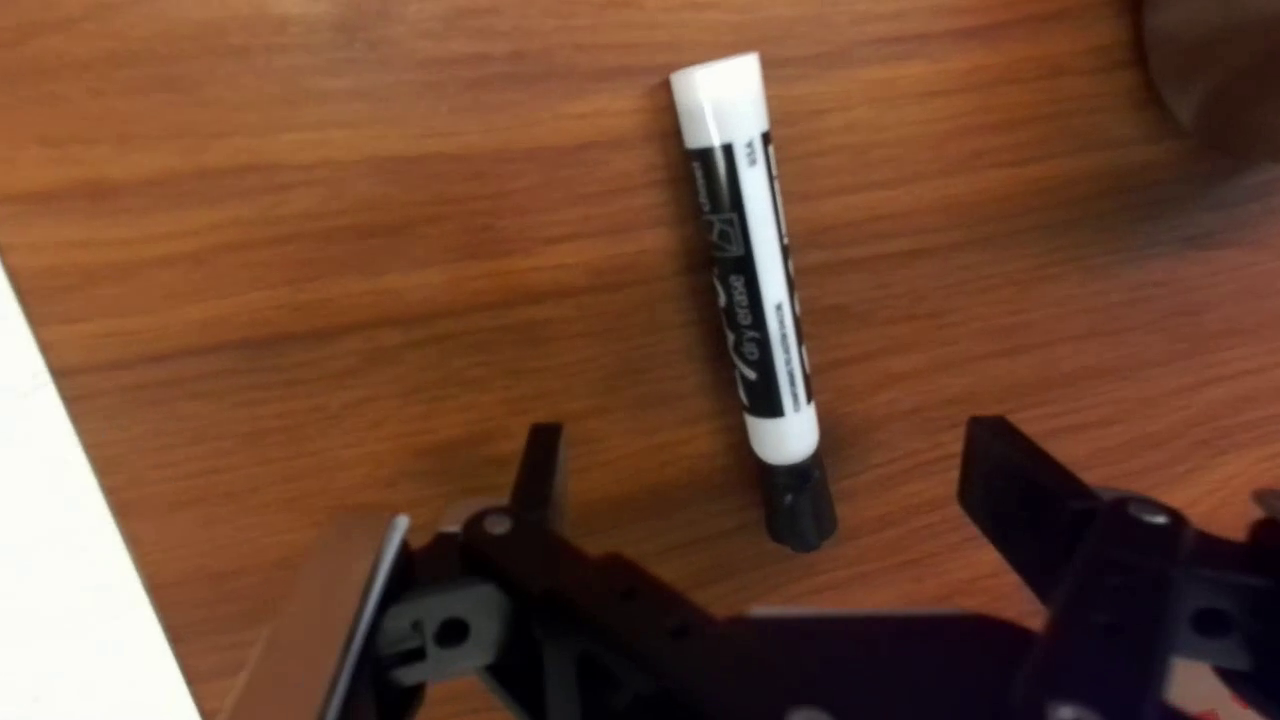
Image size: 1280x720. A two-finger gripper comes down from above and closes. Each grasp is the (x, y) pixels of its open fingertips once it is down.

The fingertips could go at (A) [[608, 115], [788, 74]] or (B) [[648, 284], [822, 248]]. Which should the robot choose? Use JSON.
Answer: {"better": "B", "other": "off_balance"}

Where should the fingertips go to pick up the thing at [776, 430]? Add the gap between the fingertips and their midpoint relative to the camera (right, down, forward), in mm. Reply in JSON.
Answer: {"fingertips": [[668, 348], [824, 300]], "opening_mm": 38, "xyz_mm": [24, -9, 166]}

